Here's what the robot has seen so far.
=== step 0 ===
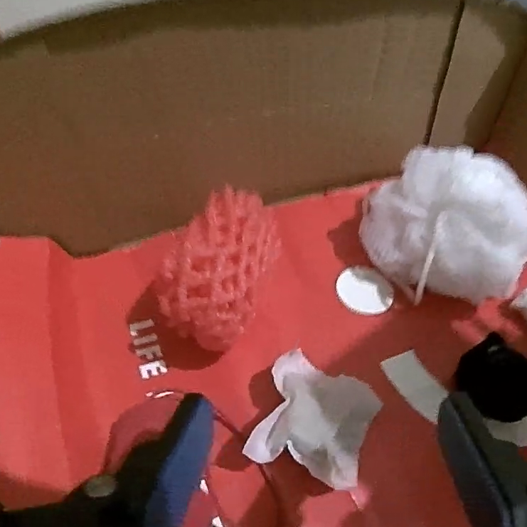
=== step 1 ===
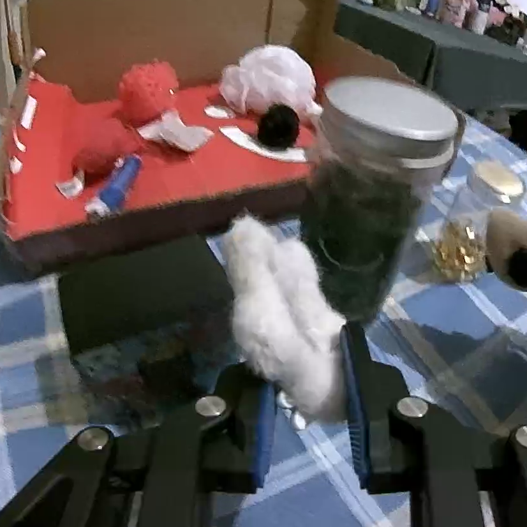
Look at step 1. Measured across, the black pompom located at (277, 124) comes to 0.04 meters.
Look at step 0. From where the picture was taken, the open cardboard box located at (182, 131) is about 0.20 meters away.
